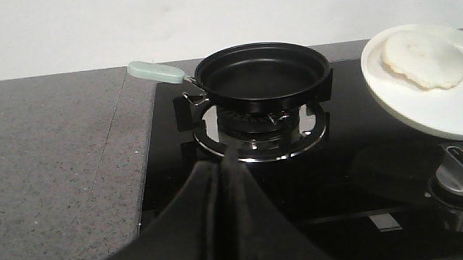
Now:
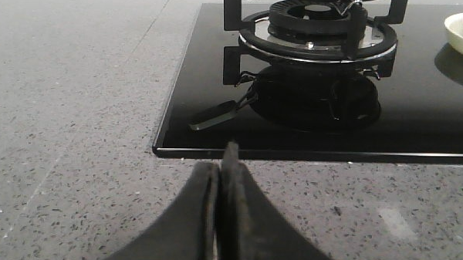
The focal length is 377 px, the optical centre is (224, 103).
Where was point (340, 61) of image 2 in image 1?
[279, 158]
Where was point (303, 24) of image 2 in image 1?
[245, 125]
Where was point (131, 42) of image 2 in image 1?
[96, 149]
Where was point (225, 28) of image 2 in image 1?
[179, 129]
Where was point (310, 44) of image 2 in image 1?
[253, 141]
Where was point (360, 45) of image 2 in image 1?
[295, 136]
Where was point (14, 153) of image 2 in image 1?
out of view
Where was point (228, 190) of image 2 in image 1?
on the gripper
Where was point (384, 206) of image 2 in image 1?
out of view
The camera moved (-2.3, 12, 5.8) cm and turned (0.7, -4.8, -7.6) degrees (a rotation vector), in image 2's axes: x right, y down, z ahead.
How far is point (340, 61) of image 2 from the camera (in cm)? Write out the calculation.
Same point in image 1: (279, 158)
Lens distortion: small
Without the rotation = (279, 158) rotated by (-0.7, 4.8, 7.6) degrees = (304, 173)
Parallax in y = 173 - 61 = 112 px
Pixels from centre = 173 - 103 = 70 px
Depth = (focal length * move down - pixels from centre * move ahead) / parallax = (377 * 12 - 70 * 5.8) / 112 = (4524 - 406) / 112 = 4118 / 112 = 36.8 cm
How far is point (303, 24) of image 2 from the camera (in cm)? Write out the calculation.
Same point in image 1: (245, 125)
Lens distortion: small
Without the rotation = (245, 125) rotated by (-0.7, 4.8, 7.6) degrees = (273, 135)
Parallax in y = 135 - 24 = 111 px
Pixels from centre = 135 - 103 = 32 px
Depth = (focal length * move down - pixels from centre * move ahead) / parallax = (377 * 12 - 32 * 5.8) / 111 = (4524 - 185.6) / 111 = 4338.4 / 111 = 39.1 cm
